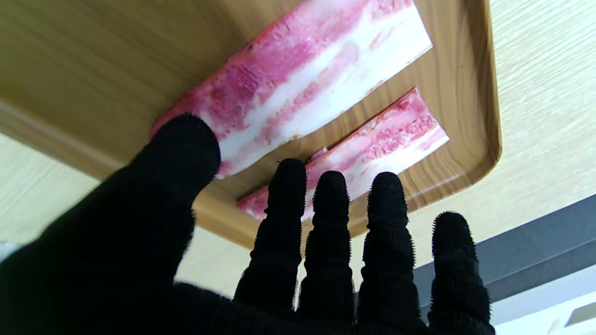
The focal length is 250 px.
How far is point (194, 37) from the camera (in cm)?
11.4
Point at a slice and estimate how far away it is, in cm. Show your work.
Pixel: (313, 64)
Endpoints: (258, 36), (323, 125)
Apparent size = √((323 - 258)² + (125 - 36)²) = 110 px
True size ≈ 5.9 cm
Distance = focal length × true size / apparent size = 250 × 5.9 / 110 = 13.4 cm
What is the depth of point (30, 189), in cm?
16.6
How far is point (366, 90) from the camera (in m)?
0.140
